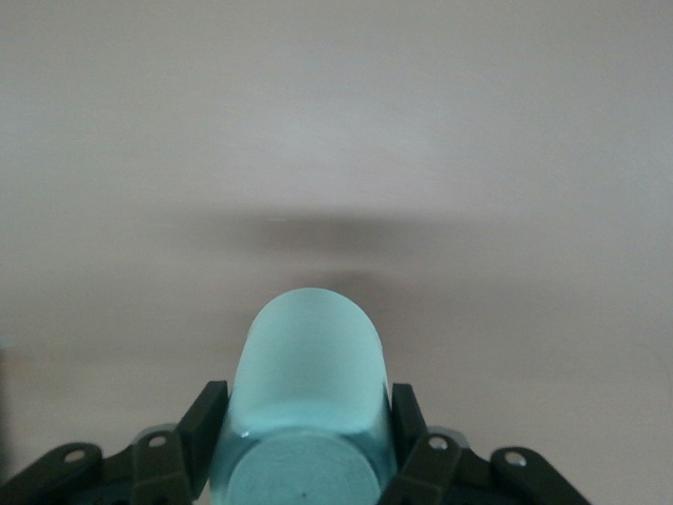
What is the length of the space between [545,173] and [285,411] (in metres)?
0.28

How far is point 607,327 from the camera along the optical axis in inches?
13.10

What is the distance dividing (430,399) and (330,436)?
246 mm

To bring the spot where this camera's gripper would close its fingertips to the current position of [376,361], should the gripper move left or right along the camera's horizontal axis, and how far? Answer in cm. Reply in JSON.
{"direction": "right", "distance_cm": 2.7}

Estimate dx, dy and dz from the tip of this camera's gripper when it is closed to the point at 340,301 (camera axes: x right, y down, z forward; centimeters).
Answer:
(1.1, -3.6, 3.9)

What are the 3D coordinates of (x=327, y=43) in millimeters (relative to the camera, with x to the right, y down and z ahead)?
(-8, -154, 295)

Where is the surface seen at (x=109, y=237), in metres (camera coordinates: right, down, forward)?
(-0.181, -0.013, 0.320)

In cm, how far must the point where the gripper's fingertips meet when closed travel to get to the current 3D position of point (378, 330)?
17.5

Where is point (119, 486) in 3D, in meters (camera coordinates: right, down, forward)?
(-0.056, 0.059, 0.103)

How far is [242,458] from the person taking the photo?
12.0cm

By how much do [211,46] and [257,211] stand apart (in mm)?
124

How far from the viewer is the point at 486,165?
31.0cm

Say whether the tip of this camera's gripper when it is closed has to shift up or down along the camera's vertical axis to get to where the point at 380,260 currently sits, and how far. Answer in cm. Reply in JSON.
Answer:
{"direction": "up", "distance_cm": 5.5}

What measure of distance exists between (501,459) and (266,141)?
264mm

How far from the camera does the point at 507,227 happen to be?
31.9 cm

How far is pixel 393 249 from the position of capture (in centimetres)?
32.2

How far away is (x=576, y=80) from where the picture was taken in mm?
300

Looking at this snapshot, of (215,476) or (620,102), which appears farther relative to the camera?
(620,102)

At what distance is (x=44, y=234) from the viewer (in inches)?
12.57

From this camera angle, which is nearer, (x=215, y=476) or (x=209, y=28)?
(x=215, y=476)

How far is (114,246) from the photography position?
1.053 feet

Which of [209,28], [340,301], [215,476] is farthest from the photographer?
[209,28]

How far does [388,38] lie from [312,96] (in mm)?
69

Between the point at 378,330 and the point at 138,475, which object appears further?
the point at 378,330

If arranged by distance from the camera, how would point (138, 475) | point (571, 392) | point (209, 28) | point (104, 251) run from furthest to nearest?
point (571, 392), point (104, 251), point (209, 28), point (138, 475)

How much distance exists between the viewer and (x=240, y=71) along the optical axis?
0.979 feet

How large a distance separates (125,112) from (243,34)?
106 millimetres
